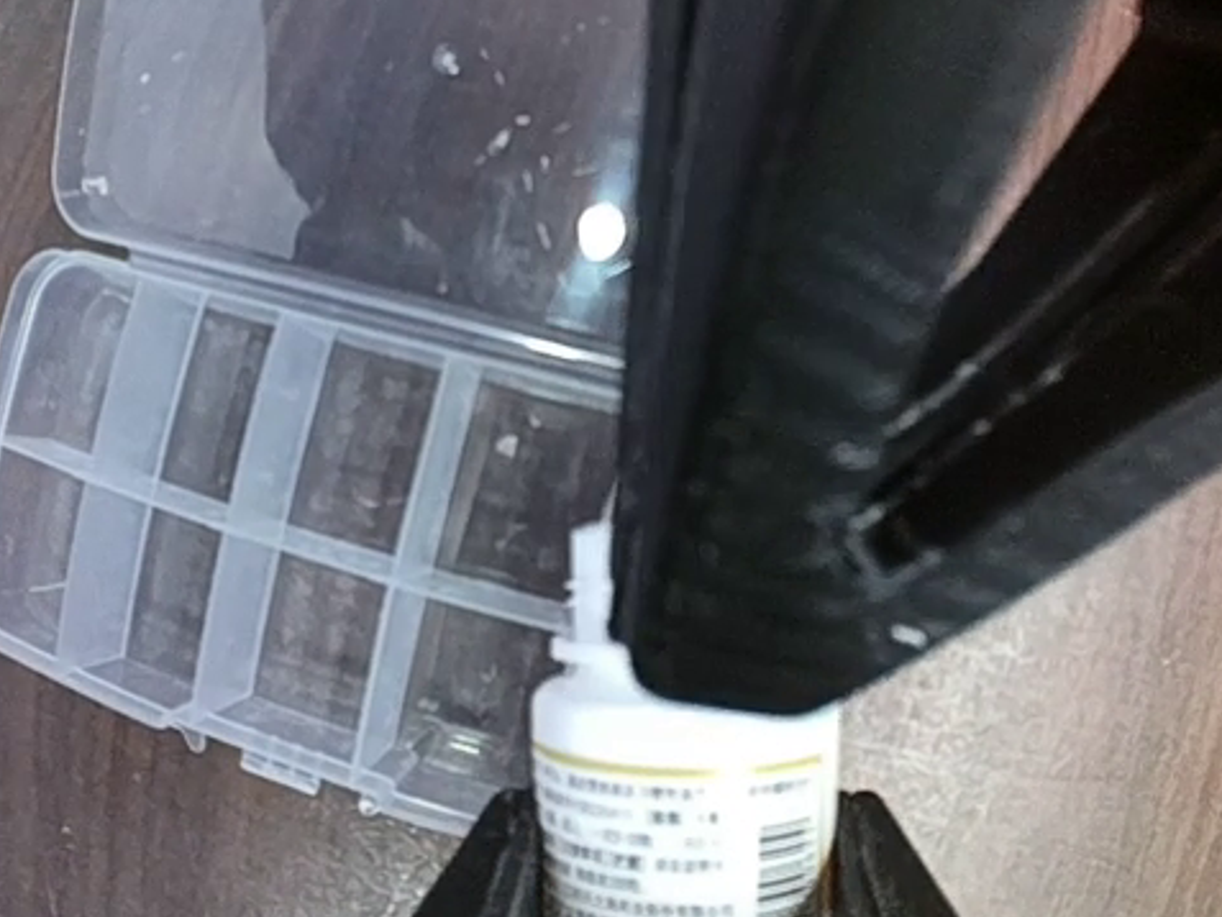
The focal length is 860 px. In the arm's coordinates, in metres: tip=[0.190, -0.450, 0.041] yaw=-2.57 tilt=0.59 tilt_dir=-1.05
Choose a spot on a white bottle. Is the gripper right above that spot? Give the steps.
White bottle: pixel (685, 813)
Spot straight below the gripper: (685, 837)
Error right in the picture ≈ -0.002 m
Error up in the picture ≈ 0.011 m
Picture right, in the arm's axes = (cos(yaw), sin(yaw)) = (cos(-2.57), sin(-2.57)) = (-0.841, -0.541)
Picture up, in the arm's axes = (-sin(yaw), cos(yaw)) = (0.541, -0.841)
Move = error right × picture right + error up × picture up = -0.002 × (-0.841, -0.541) + 0.011 × (0.541, -0.841) = (0.008, -0.008) m
Target = tip + move = (0.190, -0.450) + (0.008, -0.008) = (0.198, -0.458) m
Length of the move = √(0.008² + (-0.008)²) = 0.011 m
Lined up (within 0.02 m)? 0.011 < 0.02, so yes
